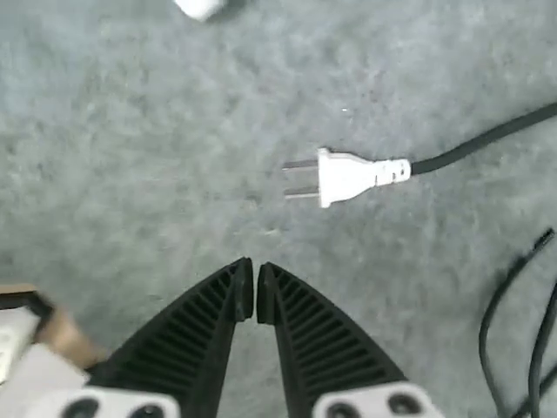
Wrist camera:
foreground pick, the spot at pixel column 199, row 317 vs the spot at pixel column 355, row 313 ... The spot at pixel column 199, row 317
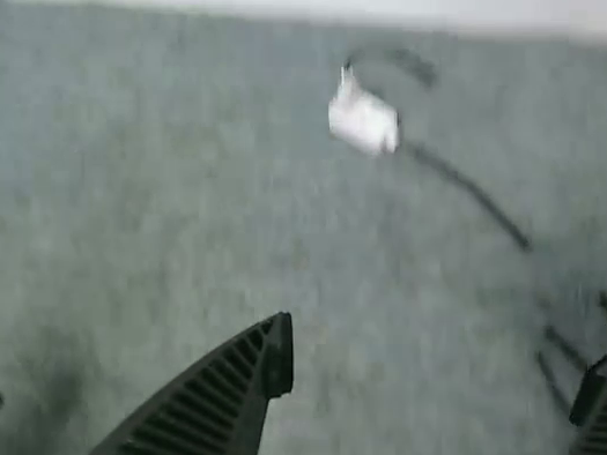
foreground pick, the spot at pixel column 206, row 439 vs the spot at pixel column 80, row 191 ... The spot at pixel column 206, row 439
